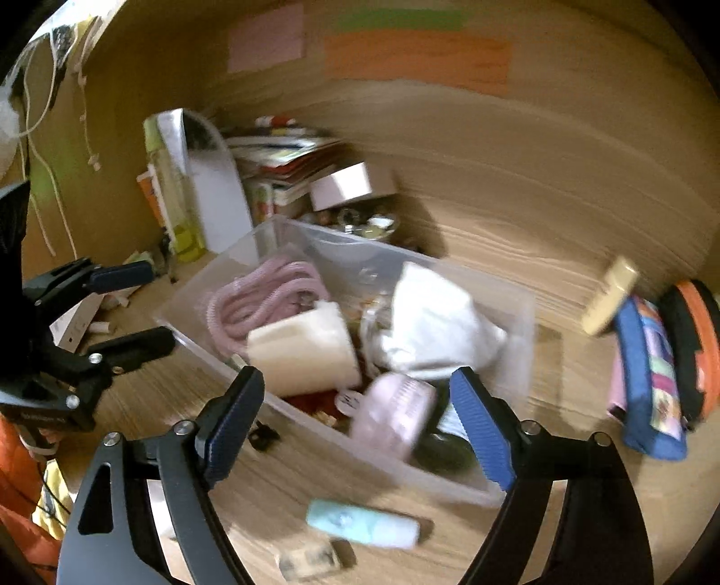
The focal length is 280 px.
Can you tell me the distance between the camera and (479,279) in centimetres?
20.2

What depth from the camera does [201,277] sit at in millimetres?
206

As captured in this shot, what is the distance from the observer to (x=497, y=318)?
21.5 centimetres

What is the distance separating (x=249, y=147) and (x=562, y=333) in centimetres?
40.9

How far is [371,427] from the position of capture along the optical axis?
138mm

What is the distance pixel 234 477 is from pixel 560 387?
0.291 m

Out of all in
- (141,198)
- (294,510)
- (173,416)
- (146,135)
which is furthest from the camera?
(141,198)

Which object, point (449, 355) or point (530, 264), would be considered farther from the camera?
point (530, 264)

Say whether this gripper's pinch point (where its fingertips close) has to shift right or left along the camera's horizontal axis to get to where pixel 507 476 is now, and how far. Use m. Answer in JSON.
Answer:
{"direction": "right", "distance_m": 0.040}

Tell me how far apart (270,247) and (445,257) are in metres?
0.211

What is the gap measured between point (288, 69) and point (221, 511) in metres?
0.465

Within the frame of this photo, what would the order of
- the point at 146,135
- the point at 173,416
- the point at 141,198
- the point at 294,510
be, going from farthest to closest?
the point at 141,198, the point at 146,135, the point at 173,416, the point at 294,510

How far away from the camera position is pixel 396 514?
14.4cm

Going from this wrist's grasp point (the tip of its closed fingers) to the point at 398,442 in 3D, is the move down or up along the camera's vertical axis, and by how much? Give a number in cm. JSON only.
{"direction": "down", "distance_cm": 3.8}

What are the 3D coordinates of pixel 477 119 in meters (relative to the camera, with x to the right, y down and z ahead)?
(0.122, -0.180, 0.216)

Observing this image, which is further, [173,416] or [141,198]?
[141,198]

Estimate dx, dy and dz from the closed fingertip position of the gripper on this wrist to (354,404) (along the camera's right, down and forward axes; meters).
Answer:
(-0.002, 0.032, 0.042)

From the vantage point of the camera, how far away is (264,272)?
23.4 centimetres

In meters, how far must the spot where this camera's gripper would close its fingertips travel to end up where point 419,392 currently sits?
0.042

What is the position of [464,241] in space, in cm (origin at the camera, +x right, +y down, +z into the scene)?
(13.1, -6.9, 31.4)

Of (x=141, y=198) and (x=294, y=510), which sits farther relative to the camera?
(x=141, y=198)

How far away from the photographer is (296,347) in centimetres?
17.0

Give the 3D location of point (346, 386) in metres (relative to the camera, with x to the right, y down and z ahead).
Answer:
(-0.006, 0.058, 0.178)

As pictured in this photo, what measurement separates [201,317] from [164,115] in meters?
0.224

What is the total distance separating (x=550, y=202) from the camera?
22.8 centimetres

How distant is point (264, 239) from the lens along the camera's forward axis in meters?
0.261

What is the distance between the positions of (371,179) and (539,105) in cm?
19.4
